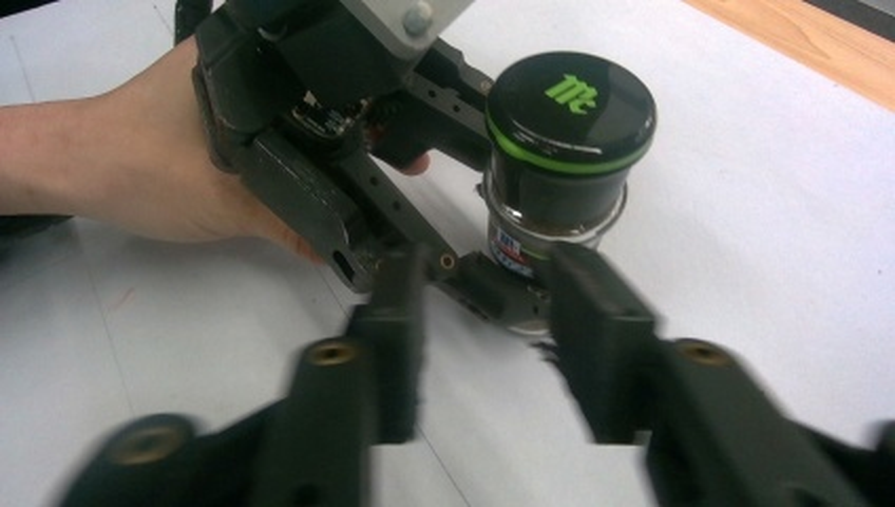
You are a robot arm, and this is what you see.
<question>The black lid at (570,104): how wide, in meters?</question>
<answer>0.038 m</answer>
